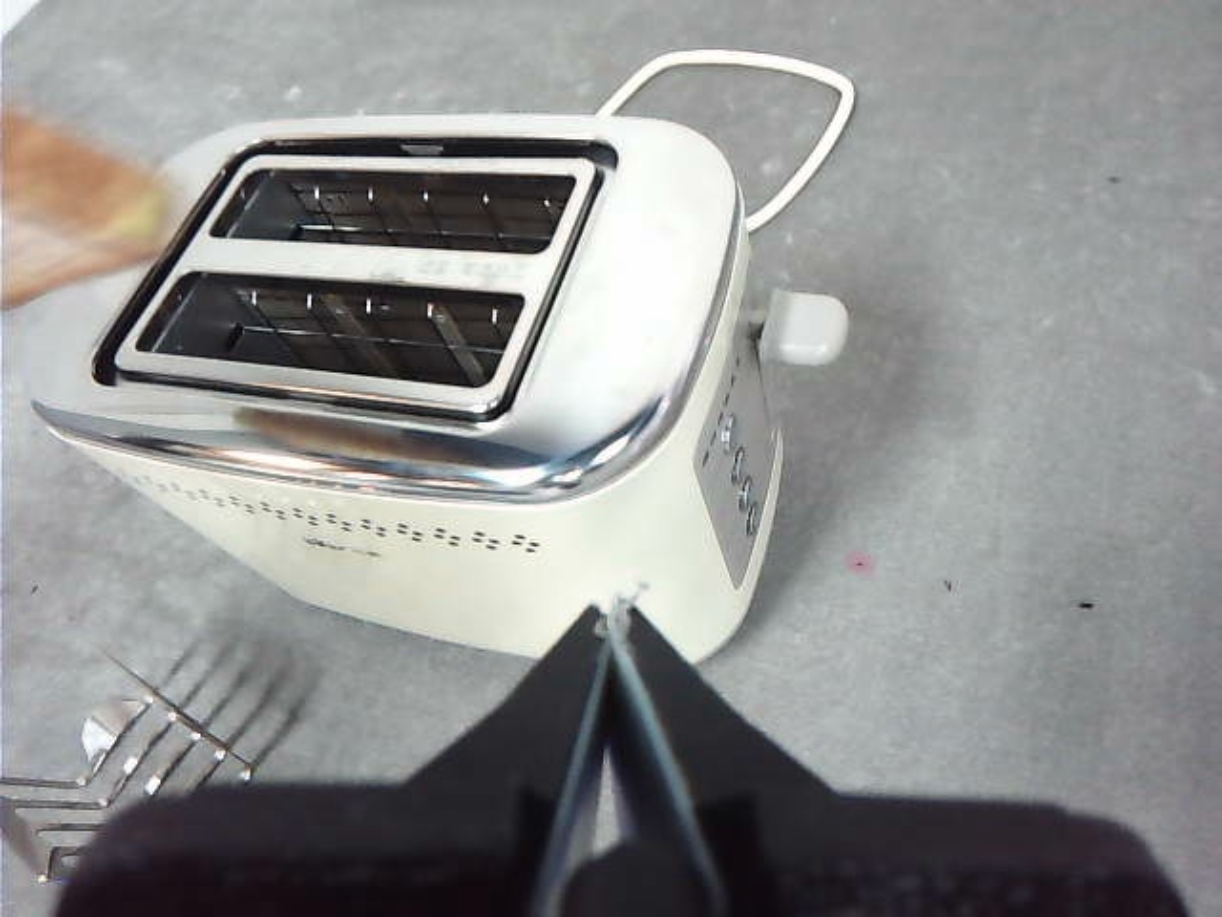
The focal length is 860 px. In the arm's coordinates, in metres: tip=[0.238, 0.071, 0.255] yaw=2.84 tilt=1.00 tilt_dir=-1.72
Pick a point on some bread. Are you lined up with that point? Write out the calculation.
Bread: pixel (65, 218)
Spot straight below the gripper: (768, 889)
Offset right in the picture: about -0.129 m
Offset up in the picture: about 0.104 m
Picture right, in the arm's axes = (cos(yaw), sin(yaw)) = (cos(2.84), sin(2.84)) = (-0.955, 0.297)
Picture up, in the arm's axes = (-sin(yaw), cos(yaw)) = (-0.297, -0.955)
Move = offset right * picture right + offset up * picture up = -0.129 * (-0.955, 0.297) + 0.104 * (-0.297, -0.955) = (0.092, -0.138) m
New position = tip + move = (0.238, 0.071) + (0.092, -0.138) = (0.330, -0.067) m
Length of the move = sqrt(0.092^2 + (-0.138)^2) = 0.166 m
Lined up (within 0.02 m)? 0.166 >= 0.02, so no
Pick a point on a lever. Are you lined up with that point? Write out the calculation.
Lever: pixel (802, 327)
Spot straight below the gripper: (768, 889)
Offset right in the picture: about 0.040 m
Offset up in the picture: about 0.159 m
Picture right, in the arm's axes = (cos(yaw), sin(yaw)) = (cos(2.84), sin(2.84)) = (-0.955, 0.297)
Picture up, in the arm's axes = (-sin(yaw), cos(yaw)) = (-0.297, -0.955)
Move = offset right * picture right + offset up * picture up = 0.040 * (-0.955, 0.297) + 0.159 * (-0.297, -0.955) = (-0.085, -0.140) m
New position = tip + move = (0.238, 0.071) + (-0.085, -0.140) = (0.153, -0.069) m
Length of the move = sqrt((-0.085)^2 + (-0.140)^2) = 0.164 m
Lined up (within 0.02 m)? 0.164 >= 0.02, so no
